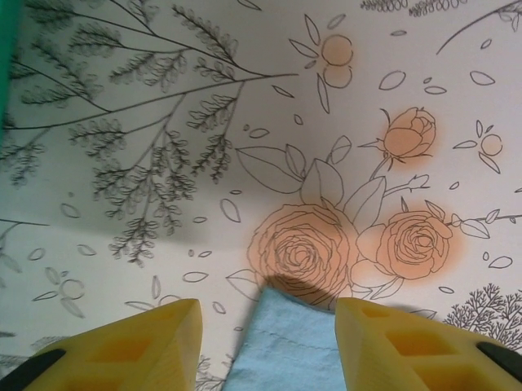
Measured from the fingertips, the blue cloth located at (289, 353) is 3.8 cm away.
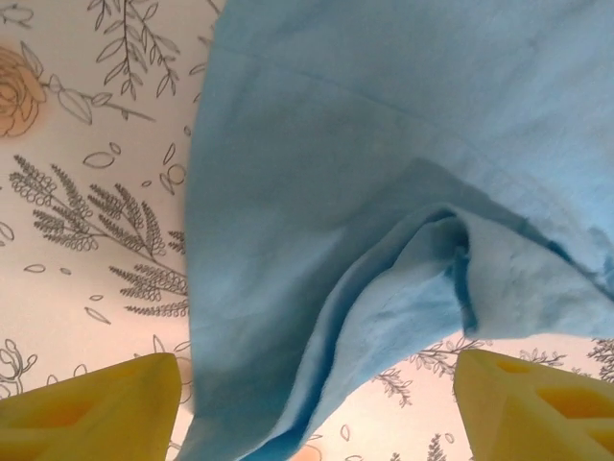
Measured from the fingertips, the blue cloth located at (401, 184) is 6.8 cm away.
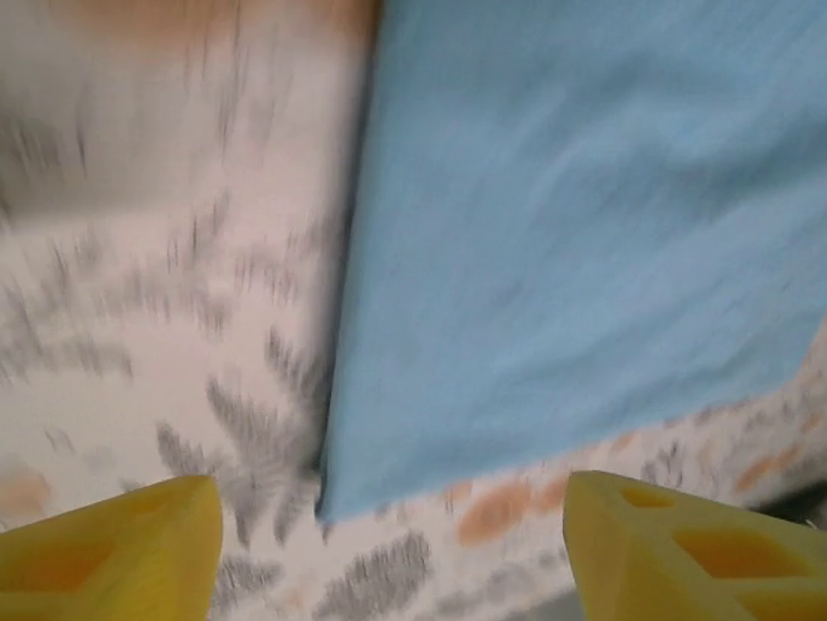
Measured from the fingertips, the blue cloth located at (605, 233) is 12.0 cm away.
